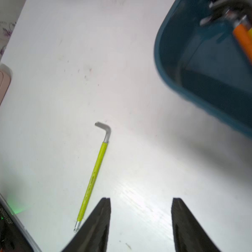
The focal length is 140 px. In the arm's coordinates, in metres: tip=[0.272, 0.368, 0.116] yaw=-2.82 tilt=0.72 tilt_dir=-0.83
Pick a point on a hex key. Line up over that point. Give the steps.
Hex key: pixel (93, 176)
Where the gripper would land: (163, 180)
Offset right in the image ≈ -0.109 m
Offset up in the image ≈ -0.001 m
Image right, in the arm's axes = (cos(yaw), sin(yaw)) = (cos(-2.82), sin(-2.82)) = (-0.949, -0.316)
Image up, in the arm's axes = (-sin(yaw), cos(yaw)) = (0.316, -0.949)
Move = offset right × image right + offset up × image up = -0.109 × (-0.949, -0.316) + (-0.001) × (0.316, -0.949) = (0.103, 0.035) m
Target = tip + move = (0.272, 0.368) + (0.103, 0.035) = (0.375, 0.403) m
Distance to move = √(0.103² + 0.035²) = 0.109 m
Lined up to begin with (within 0.02 m)? 0.109 ≥ 0.02, so no
